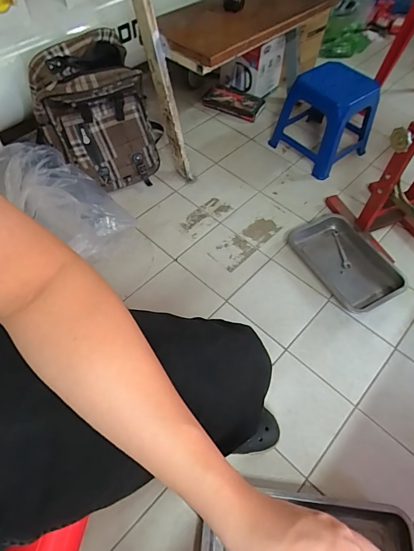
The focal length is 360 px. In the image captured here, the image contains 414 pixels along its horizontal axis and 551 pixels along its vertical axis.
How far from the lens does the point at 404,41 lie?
46.14 inches

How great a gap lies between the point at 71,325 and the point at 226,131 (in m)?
1.21

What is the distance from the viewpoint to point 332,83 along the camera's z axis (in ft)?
3.49

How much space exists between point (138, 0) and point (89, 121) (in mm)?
326

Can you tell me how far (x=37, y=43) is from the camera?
941 millimetres

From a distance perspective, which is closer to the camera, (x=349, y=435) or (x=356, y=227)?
(x=349, y=435)

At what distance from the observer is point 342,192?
115.8 cm

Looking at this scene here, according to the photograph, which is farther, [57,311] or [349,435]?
[349,435]

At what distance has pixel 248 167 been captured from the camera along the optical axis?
1218mm

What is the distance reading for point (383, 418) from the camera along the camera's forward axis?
791 mm

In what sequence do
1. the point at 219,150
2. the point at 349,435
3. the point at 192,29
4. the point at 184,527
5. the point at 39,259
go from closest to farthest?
the point at 39,259
the point at 184,527
the point at 349,435
the point at 192,29
the point at 219,150

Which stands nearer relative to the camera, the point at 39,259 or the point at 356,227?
the point at 39,259

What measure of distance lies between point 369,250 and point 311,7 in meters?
0.70

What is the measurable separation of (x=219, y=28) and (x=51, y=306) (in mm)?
900

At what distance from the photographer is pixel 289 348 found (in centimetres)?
88.0

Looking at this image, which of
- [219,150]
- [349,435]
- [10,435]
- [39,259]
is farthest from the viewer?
[219,150]

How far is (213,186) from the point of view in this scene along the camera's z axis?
1166 mm

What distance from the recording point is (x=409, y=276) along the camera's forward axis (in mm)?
978

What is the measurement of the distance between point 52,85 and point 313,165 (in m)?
0.80

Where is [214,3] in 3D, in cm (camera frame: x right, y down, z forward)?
(2.0, -77.2, 101.9)

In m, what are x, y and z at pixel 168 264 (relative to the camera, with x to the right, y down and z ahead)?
(-0.108, -0.031, 1.017)

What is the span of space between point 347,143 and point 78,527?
128.8cm

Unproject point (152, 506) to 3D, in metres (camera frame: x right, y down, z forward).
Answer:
(-0.107, 0.451, 0.701)
